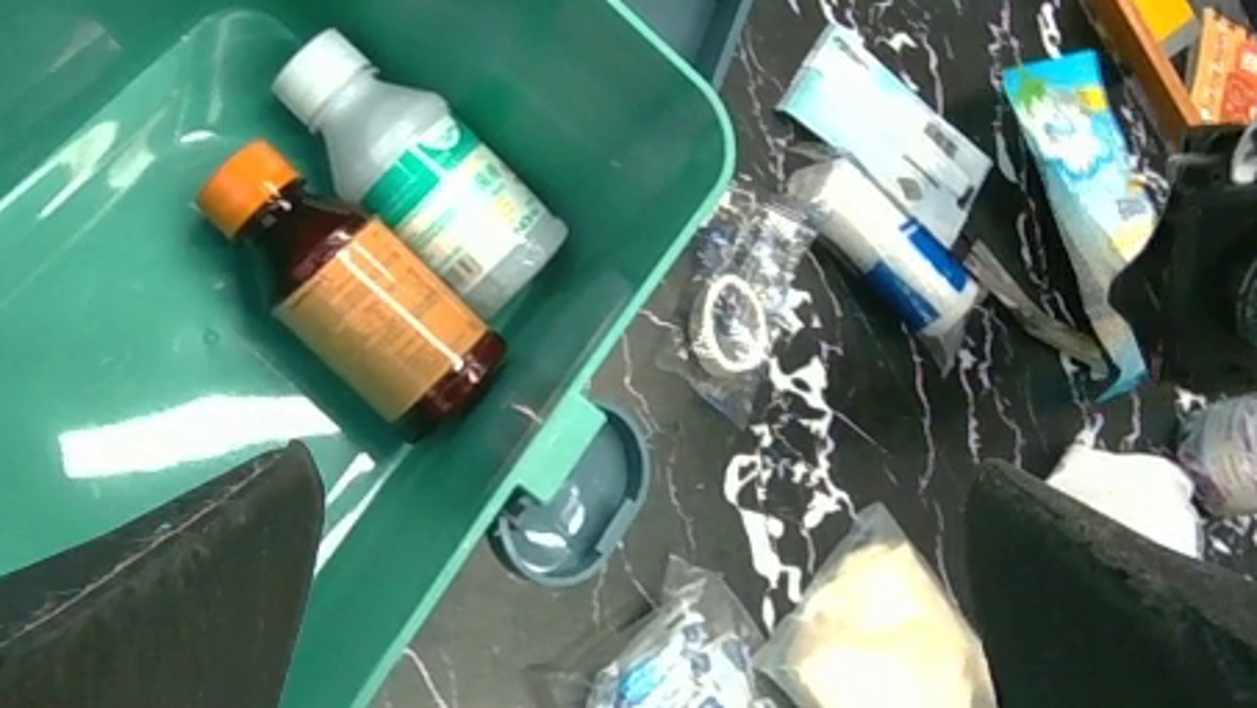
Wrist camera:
> In this image, is the bottle at [356, 295] narrower than 8 cm? Yes or no?
Yes.
> depth from camera for the bottle at [356, 295]
[centimeters]
31.7 cm.
> How long is the bottle at [356, 295] physically? [centimeters]
9.9 cm.
